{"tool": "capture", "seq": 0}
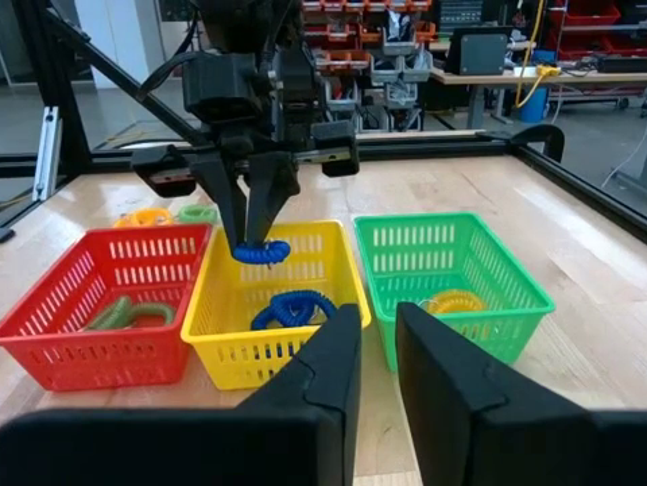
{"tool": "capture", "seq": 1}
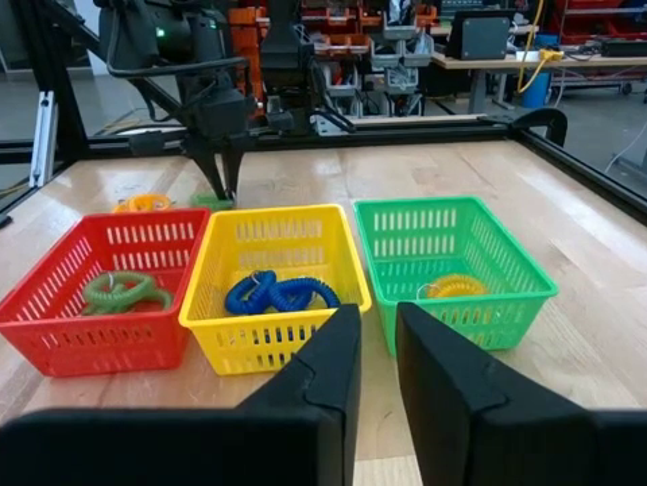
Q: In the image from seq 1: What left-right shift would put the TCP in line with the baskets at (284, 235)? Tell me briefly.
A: Estimate: 55 mm to the left.
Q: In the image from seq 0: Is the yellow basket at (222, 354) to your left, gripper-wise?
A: Yes.
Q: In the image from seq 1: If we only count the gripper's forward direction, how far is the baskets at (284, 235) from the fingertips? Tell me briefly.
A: Approximately 260 mm.
